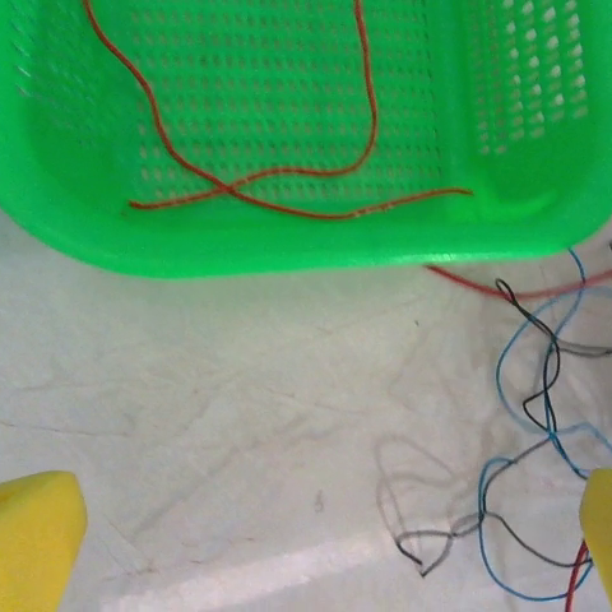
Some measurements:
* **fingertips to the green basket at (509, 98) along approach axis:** 22.0 centimetres
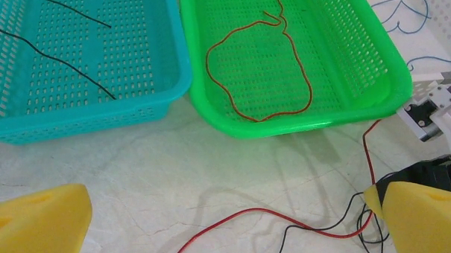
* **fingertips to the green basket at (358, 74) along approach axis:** 31.5 centimetres
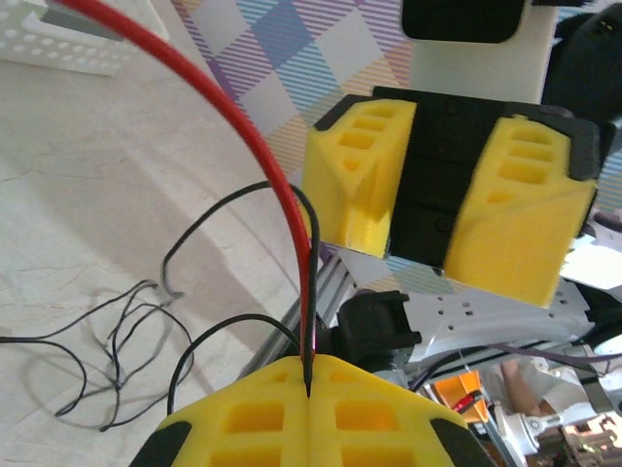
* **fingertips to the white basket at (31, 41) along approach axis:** 26.8 centimetres
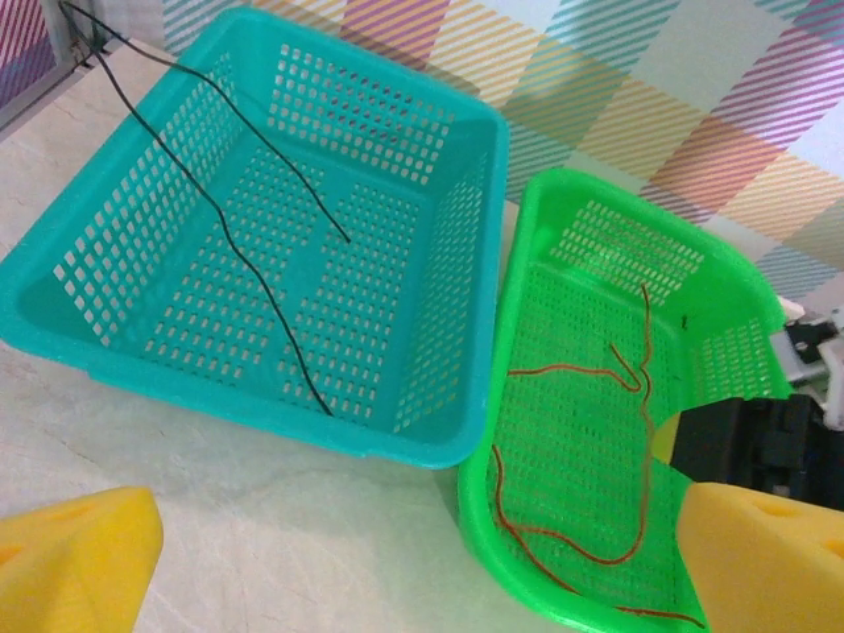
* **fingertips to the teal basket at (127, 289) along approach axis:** 25.4 centimetres
